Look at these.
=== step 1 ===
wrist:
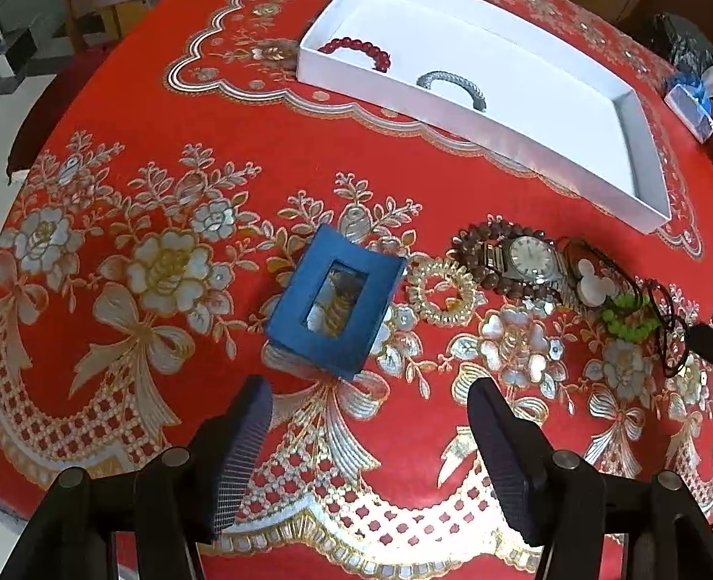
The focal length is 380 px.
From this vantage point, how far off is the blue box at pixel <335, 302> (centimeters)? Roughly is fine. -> about 21cm
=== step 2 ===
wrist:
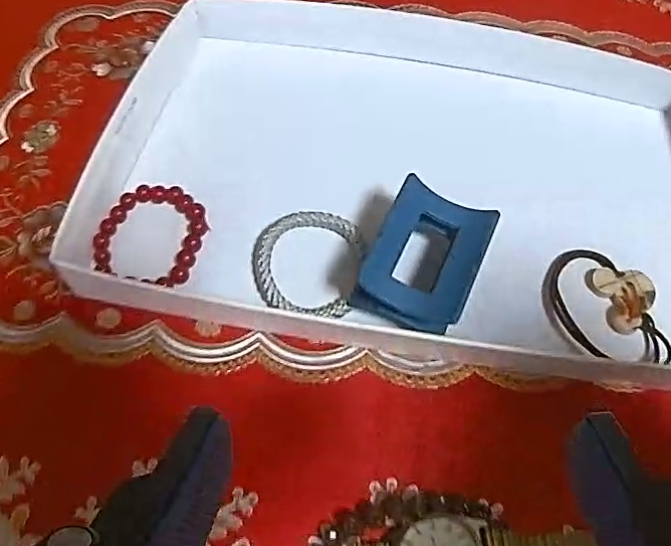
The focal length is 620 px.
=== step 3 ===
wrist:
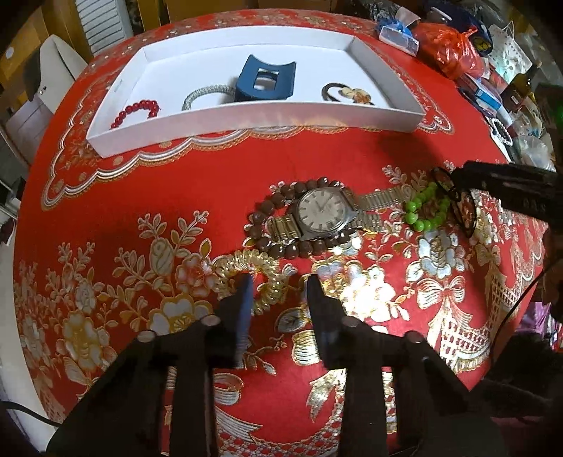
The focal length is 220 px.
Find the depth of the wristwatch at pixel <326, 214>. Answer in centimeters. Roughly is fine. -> about 14cm
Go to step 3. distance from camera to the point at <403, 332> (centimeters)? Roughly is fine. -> about 13cm
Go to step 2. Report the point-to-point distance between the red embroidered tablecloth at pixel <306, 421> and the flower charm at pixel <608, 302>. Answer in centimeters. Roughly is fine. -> about 16cm
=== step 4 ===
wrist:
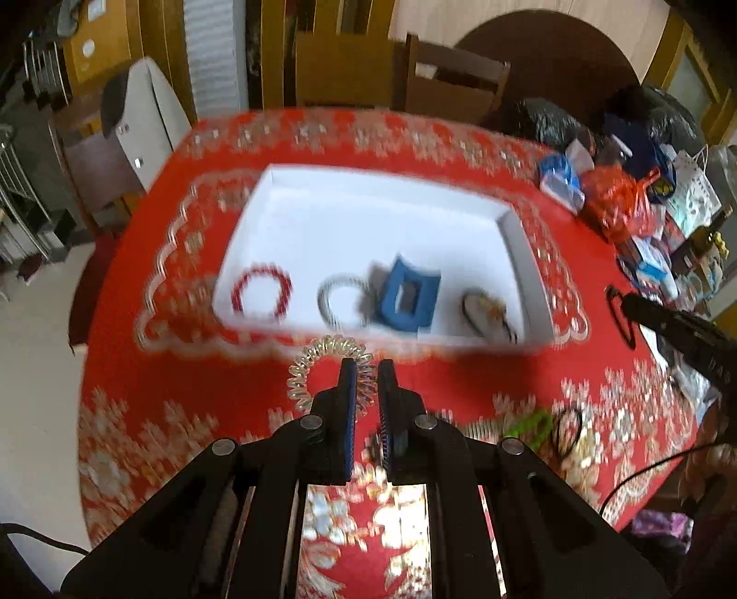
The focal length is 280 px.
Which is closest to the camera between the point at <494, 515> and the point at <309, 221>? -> the point at <494, 515>
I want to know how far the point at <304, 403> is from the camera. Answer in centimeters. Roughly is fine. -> about 13cm
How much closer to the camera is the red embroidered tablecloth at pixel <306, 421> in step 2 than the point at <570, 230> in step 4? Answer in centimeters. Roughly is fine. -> 15cm
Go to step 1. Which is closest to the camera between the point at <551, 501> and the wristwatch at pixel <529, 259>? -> the point at <551, 501>
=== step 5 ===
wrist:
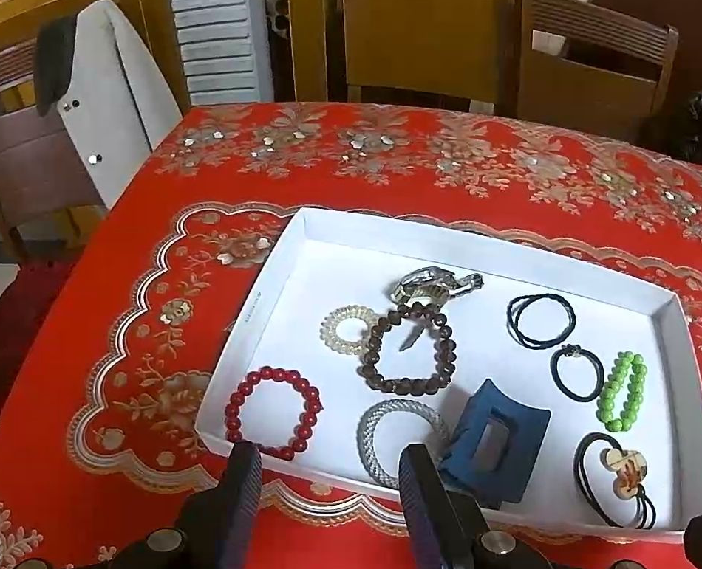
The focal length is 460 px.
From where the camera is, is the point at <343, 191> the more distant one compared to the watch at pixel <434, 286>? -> yep
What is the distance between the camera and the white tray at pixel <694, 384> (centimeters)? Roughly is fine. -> about 27cm
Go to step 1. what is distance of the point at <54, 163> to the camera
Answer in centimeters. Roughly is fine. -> about 20cm
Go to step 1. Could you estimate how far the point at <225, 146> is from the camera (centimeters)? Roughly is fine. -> about 23cm
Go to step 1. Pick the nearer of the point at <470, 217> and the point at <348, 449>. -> the point at <348, 449>
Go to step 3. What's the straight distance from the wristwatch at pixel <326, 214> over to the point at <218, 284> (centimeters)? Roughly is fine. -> about 8cm
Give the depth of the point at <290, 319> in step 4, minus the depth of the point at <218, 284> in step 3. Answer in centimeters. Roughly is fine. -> 13cm
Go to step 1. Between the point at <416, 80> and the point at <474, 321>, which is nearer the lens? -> the point at <474, 321>
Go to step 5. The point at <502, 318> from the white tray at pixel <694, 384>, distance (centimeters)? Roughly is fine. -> about 17cm
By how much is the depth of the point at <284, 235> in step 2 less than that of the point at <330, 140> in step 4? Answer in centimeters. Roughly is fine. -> 12cm
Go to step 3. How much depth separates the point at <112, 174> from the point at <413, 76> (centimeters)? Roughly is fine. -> about 12cm
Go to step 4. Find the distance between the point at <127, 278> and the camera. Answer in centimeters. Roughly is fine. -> about 25cm
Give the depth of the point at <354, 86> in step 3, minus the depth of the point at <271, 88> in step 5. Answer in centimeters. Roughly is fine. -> -97cm
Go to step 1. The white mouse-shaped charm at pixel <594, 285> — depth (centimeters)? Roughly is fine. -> about 23cm
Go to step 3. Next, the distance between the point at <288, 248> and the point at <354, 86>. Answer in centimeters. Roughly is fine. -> about 22cm
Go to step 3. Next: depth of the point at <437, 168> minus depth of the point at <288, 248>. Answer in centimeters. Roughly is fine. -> about 4cm
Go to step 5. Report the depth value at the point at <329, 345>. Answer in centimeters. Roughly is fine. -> about 32cm
